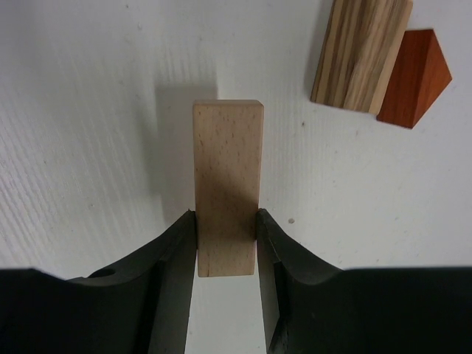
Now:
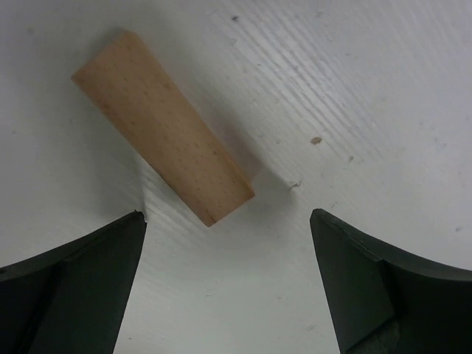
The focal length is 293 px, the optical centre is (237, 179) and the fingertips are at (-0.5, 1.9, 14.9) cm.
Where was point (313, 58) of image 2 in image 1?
[318, 172]
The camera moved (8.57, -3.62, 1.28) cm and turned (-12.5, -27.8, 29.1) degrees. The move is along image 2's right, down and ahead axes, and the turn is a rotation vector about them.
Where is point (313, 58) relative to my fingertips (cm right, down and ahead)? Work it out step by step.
Same point in image 1: (318, 172)
Lens distortion: small
With the camera's turn undone = (318, 172) rotated by (12.5, 27.8, -29.1) degrees = (475, -3)
Shift in x = 475 − 313 = 162 px
Pixels from centre = 475 − 237 = 238 px
Depth = (focal length × move right − pixels from centre × move ahead) / shift = (293 × 8.57 − 238 × 1.28) / 162 = (2511.01 − 304.64) / 162 = 2206.37 / 162 = 13.6 cm
Right of the camera = (x − centre x) × depth / focal length = (313 − 237) × 13.6 / 293 = 3.5 cm
Down from the camera = (y − centre y) × depth / focal length = (58 − 179) × 13.6 / 293 = -5.6 cm
From the fingertips = (right, down, depth) − fingertips = (3.5, -5.6, 13.6) − (-0.5, 1.9, 14.9) = (4.0, -7.5, -1.3) cm
Would closing now pinch that exact spot? no
